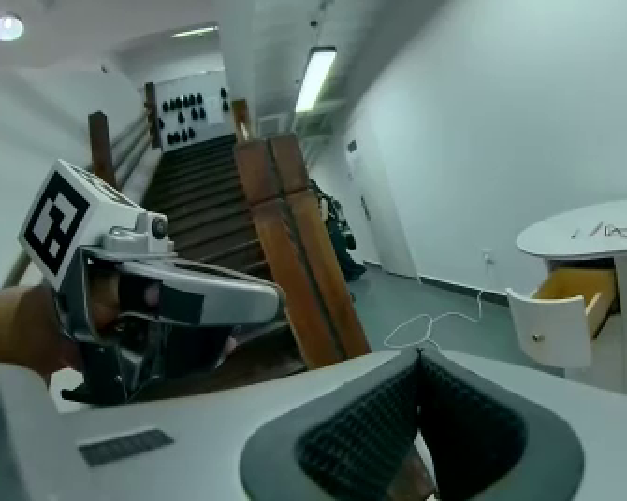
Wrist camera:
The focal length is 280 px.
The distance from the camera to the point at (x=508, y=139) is 122.6 centimeters.
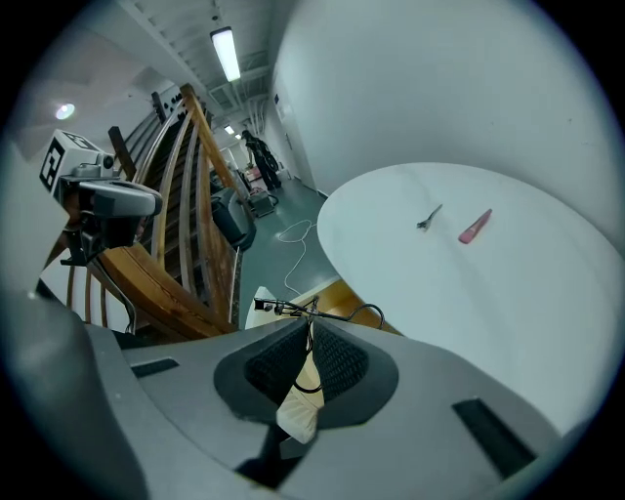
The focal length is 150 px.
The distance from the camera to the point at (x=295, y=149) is 247.0 centimeters.
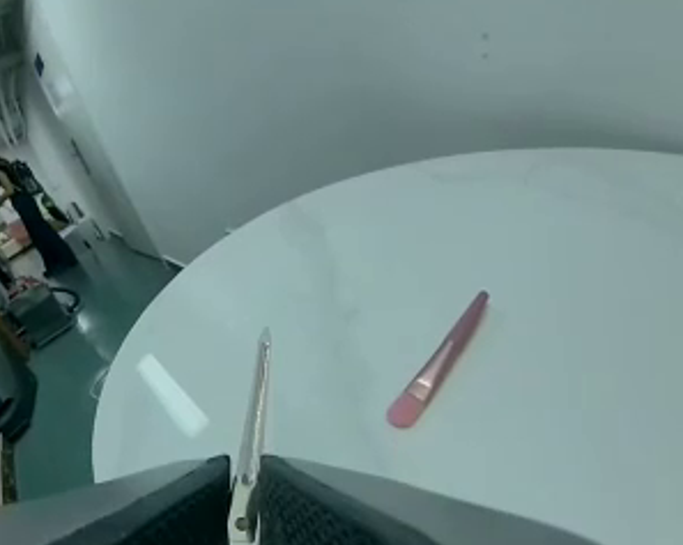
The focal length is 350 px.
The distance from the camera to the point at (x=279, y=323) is 27.5 centimeters.
